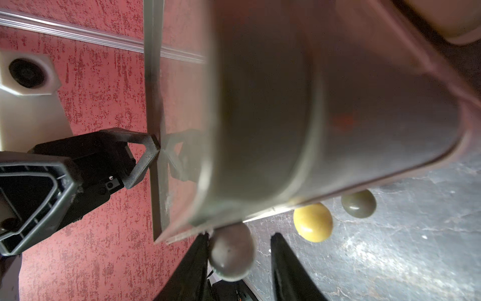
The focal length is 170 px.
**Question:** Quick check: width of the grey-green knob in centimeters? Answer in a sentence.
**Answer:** Side to side, the width of the grey-green knob is about 2.3 cm.

